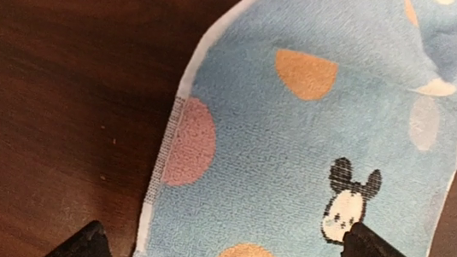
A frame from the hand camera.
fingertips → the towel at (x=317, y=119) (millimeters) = 99
